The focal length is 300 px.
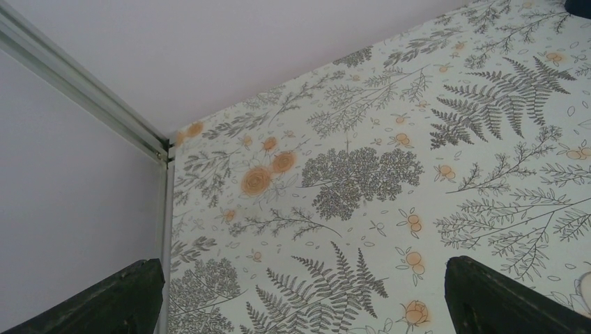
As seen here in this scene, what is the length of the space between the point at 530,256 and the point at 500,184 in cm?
6.6

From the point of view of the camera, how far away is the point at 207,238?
0.354 meters

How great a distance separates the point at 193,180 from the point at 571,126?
1.382 feet

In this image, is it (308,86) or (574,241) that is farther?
(308,86)

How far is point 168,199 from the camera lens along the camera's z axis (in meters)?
0.434

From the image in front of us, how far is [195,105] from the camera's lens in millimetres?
473

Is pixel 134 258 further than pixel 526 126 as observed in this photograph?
Yes

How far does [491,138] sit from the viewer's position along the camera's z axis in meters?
0.298

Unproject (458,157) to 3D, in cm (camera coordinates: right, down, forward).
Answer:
(16.1, -0.9, 30.0)

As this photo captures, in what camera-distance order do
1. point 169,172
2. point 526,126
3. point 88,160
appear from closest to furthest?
point 526,126, point 88,160, point 169,172

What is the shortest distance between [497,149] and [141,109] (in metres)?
0.469

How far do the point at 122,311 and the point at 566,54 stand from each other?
17.20 inches

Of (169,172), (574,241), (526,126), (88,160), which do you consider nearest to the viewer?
(574,241)

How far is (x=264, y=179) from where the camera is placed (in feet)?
1.212

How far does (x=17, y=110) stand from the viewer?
31.3cm

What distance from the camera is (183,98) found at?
457 mm

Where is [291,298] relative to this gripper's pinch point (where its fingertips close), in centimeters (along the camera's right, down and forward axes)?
(-0.7, 9.1, 19.0)

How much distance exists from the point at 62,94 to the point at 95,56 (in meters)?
0.064

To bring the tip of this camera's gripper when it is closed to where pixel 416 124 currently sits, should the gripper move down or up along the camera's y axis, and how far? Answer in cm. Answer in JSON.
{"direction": "up", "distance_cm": 8.1}

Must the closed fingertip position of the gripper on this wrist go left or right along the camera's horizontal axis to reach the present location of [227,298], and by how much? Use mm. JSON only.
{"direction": "left", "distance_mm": 72}

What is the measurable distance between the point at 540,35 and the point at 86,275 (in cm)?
57.1

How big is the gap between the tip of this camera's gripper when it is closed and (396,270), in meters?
0.201

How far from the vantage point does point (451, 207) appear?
0.278m

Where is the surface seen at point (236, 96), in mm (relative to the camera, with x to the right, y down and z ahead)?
(-94, -109, 472)

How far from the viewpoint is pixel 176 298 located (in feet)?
1.070

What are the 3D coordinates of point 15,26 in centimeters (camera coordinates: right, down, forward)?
(-29.9, -14.9, 31.9)
